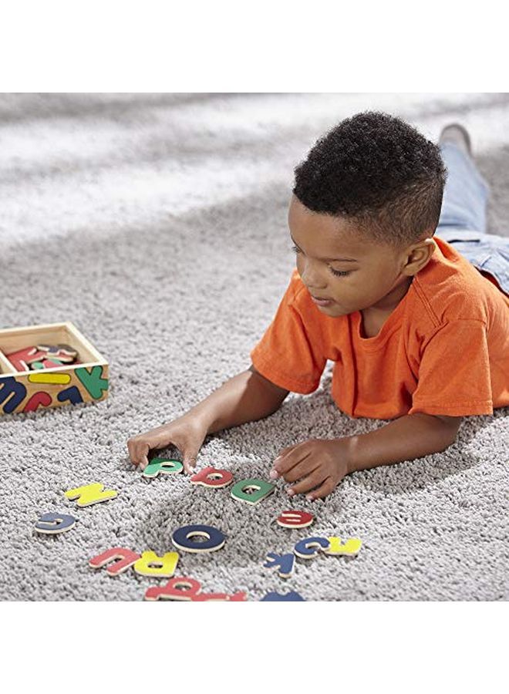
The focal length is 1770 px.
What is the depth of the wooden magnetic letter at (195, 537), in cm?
157.8
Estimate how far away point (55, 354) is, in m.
1.88
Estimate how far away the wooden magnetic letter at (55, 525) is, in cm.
160.3
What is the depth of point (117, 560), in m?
1.55
